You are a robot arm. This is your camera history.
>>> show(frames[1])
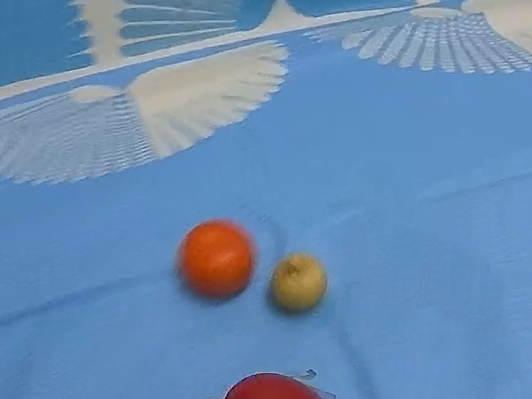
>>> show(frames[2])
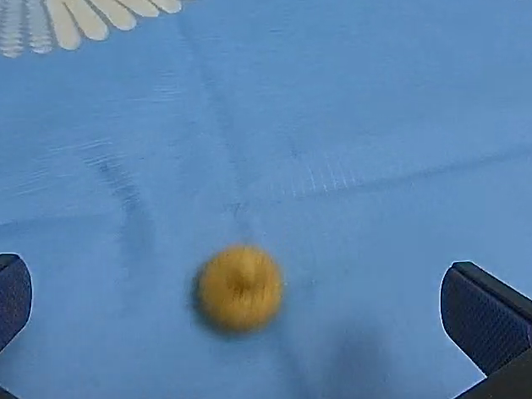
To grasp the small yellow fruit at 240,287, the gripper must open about 2.7 cm.
